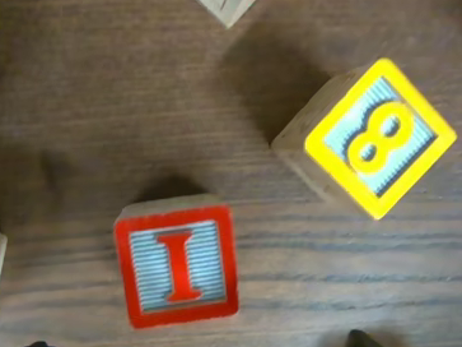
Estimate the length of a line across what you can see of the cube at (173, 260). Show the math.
True span: about 2.9 cm
Edge pixels: (122, 268), (234, 252)
Apparent span = sqrt((234 - 122)^2 + (268 - 252)^2) = 113 px
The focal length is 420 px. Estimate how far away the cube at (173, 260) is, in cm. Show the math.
Distance = focal length * true span / apparent span = 420 * 2.9 / 113 = 10.8 cm
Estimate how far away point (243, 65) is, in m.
0.131
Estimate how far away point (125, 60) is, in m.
0.128
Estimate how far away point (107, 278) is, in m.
0.138
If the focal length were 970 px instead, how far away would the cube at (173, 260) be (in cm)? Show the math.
Distance = focal length * true span / apparent span = 970 * 2.9 / 113 = 24.9 cm
